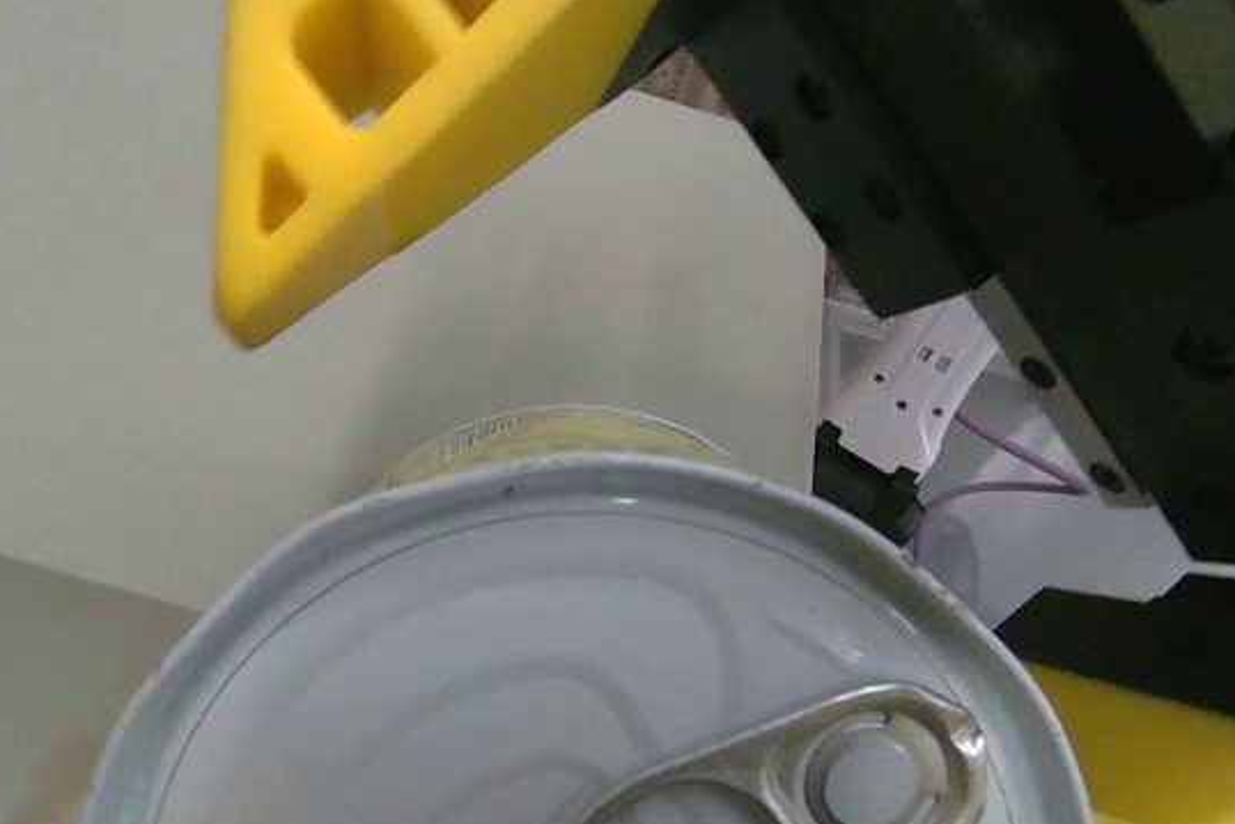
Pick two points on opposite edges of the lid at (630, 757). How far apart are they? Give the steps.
Real size: about 7.0 cm
Endpoints: (104, 757), (1073, 757)
Size in the image = 1073 - 104 = 969 px
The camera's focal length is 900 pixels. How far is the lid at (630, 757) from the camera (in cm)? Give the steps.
Distance = focal length * real size / size in the image = 900 * 7.0 / 969 = 6.5 cm
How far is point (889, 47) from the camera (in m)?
0.104
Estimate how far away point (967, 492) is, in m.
0.698
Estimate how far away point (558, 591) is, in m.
0.067
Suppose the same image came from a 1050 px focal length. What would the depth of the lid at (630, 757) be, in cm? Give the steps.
Distance = focal length * real size / size in the image = 1050 * 7.0 / 969 = 7.6 cm
